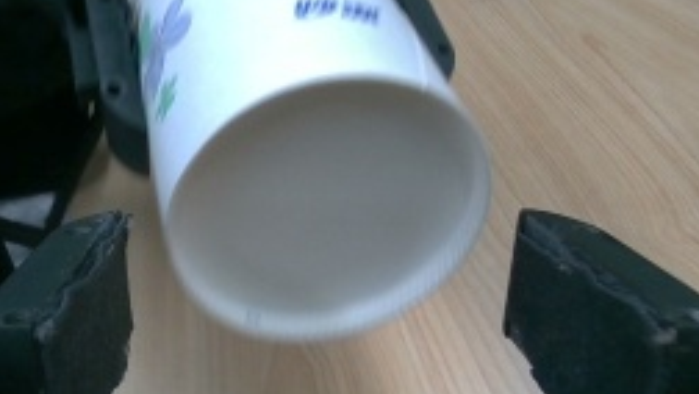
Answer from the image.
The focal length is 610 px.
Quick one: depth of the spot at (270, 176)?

approximately 9.3 centimetres

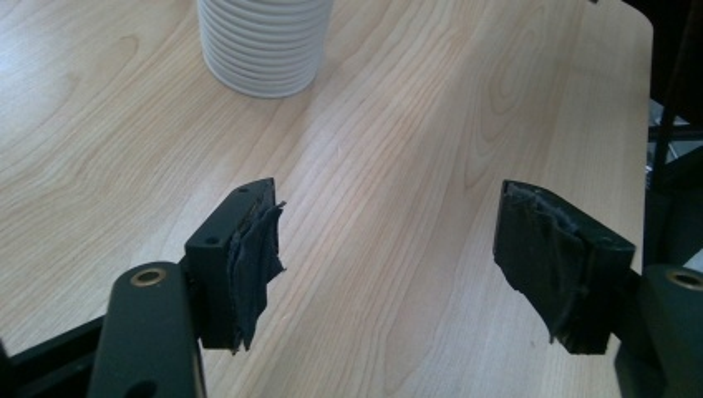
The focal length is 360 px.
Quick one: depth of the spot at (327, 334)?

approximately 16.7 centimetres

